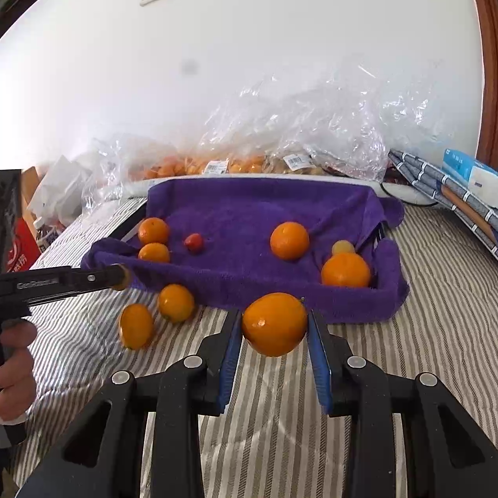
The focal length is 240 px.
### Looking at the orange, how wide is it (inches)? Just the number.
1.2

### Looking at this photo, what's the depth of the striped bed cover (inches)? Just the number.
6.5

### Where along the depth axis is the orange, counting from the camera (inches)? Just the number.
4.1

